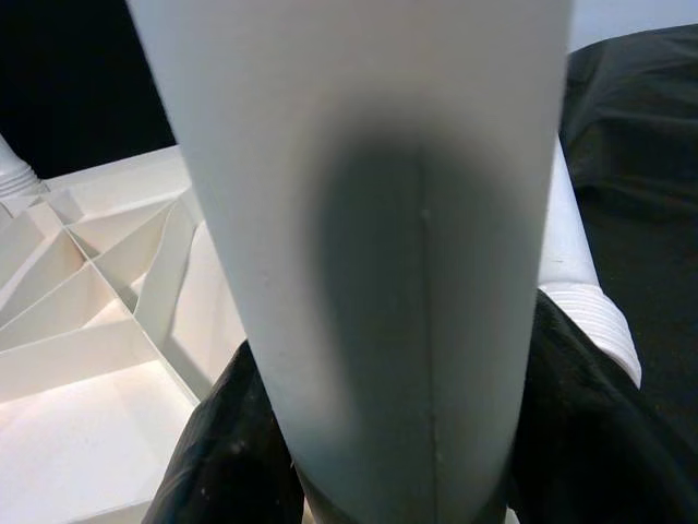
nearer item, the point at (350, 477) vs the point at (2, 298) = the point at (350, 477)
closest between the point at (16, 235) and the point at (20, 272) = the point at (20, 272)
farther from viewpoint the point at (15, 176) vs the point at (684, 310) = the point at (15, 176)
the point at (2, 298) distance from the point at (16, 235) = 0.10 metres
point-to-point distance the point at (684, 310)–the point at (350, 477) = 0.21 metres
